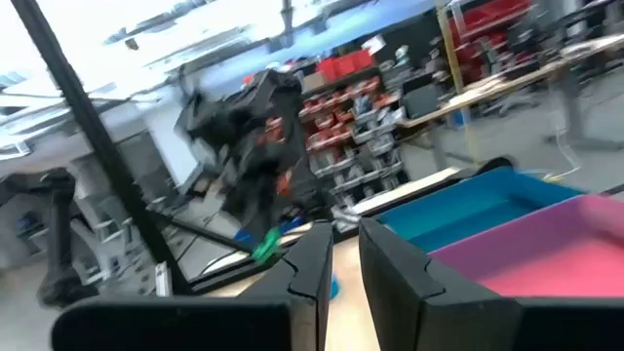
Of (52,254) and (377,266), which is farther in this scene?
(52,254)

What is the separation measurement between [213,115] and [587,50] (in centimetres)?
290.1

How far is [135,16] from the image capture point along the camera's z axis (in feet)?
11.839

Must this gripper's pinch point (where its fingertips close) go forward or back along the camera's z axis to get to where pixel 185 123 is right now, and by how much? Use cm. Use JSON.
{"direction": "forward", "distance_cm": 32.3}

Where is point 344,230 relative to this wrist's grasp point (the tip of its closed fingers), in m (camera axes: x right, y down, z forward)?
(0.061, 0.103, 0.598)

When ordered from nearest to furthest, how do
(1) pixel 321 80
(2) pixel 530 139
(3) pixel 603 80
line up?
(1) pixel 321 80
(2) pixel 530 139
(3) pixel 603 80

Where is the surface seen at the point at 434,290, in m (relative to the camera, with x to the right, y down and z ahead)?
(0.023, 0.021, 0.059)

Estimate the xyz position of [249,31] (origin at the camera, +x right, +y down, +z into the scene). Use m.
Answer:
(-0.835, -1.900, 4.079)

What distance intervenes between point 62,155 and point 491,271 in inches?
192.18

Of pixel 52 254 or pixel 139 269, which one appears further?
pixel 139 269

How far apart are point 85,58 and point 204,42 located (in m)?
1.397

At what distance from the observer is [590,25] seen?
12.041 ft

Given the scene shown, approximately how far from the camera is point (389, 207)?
0.746 metres

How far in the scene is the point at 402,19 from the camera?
4.036 m

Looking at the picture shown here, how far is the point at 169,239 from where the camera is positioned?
27.60 inches

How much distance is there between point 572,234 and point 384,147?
1.890 metres

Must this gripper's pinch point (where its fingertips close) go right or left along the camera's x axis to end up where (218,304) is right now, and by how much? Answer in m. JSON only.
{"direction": "left", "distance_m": 0.021}

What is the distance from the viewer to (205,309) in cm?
3.4

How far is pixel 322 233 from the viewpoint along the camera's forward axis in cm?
9.1

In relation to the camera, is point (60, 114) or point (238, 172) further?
point (60, 114)

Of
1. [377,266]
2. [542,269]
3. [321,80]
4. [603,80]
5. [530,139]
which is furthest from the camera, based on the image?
[603,80]

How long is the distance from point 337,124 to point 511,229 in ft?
6.471

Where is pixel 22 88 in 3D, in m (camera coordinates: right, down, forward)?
(-3.156, -0.964, 3.368)

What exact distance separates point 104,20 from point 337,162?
3.276m

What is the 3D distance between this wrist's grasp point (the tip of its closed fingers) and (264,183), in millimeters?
340

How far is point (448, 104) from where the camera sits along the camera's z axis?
86.13 inches

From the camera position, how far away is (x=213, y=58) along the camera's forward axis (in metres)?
4.165
